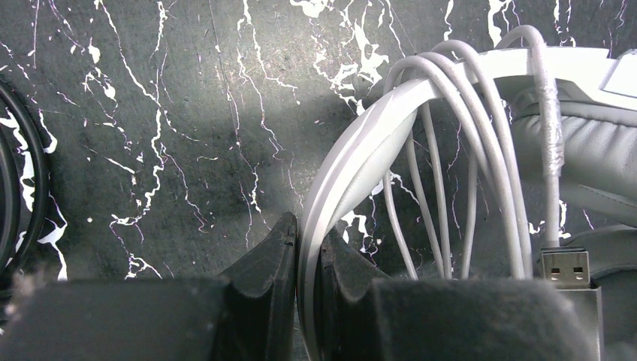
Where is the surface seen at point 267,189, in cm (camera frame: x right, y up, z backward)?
(-3.1, -0.4, -22.4)

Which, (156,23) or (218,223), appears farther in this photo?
(218,223)

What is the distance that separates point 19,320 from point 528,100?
0.142m

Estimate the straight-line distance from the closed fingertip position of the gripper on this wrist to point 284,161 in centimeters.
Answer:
8.1

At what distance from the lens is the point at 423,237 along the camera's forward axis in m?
0.257

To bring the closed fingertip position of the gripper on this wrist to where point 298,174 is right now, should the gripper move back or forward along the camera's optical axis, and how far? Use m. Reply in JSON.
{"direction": "forward", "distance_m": 0.076}

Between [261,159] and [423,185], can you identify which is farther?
[423,185]

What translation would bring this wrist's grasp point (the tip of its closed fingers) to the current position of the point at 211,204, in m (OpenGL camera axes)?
(-0.066, 0.003, -0.069)

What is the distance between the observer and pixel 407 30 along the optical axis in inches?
8.61

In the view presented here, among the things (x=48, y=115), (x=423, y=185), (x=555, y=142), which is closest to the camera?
(x=555, y=142)

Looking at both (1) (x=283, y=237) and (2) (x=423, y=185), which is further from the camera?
(2) (x=423, y=185)

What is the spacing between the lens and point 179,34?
19.3 cm

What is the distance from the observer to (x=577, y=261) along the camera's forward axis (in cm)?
10.1

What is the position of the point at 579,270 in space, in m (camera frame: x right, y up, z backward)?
(0.085, -0.028, -0.102)

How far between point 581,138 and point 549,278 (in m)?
0.048

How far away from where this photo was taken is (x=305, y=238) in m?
0.109

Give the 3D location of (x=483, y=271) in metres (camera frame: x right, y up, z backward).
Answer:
(0.146, -0.075, -0.276)

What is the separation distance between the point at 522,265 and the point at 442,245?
0.513ft

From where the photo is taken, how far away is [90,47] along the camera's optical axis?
185 mm

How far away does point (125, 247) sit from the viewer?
0.214 meters

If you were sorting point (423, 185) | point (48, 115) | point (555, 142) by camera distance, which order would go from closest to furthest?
point (555, 142)
point (48, 115)
point (423, 185)

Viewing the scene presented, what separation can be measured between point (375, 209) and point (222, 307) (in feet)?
0.694

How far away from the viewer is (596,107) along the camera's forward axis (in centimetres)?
10.9

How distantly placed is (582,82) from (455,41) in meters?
0.045

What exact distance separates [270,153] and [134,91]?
0.090m

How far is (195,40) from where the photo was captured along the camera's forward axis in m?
0.195

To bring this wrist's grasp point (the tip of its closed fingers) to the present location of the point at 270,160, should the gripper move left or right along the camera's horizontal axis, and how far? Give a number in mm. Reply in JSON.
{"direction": "left", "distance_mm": 26}
